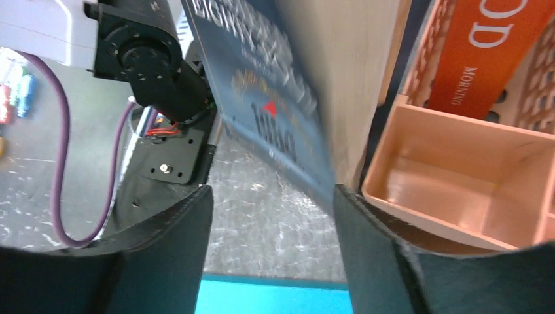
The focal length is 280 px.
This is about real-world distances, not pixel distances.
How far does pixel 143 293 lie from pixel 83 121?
0.44 meters

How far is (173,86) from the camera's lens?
0.881ft

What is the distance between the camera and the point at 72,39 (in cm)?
20.6

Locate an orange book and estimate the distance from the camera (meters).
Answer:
(497, 46), 0.150 meters

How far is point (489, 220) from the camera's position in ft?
0.68

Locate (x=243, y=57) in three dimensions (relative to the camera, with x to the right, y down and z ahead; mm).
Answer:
(-20, -61, 170)

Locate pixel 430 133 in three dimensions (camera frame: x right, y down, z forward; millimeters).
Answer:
(102, -17, 187)

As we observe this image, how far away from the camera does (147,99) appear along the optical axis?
0.27 m

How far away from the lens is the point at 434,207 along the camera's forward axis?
0.747 feet

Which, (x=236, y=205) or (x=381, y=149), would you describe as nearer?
(x=381, y=149)

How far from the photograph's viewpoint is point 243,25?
146 mm

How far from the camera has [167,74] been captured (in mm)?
254

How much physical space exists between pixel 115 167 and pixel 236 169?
168mm

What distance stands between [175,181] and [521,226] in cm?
29.3

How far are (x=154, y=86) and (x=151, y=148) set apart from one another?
0.11 metres

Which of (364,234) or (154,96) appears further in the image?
(154,96)

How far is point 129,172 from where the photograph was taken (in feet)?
1.14

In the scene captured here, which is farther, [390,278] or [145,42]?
[145,42]
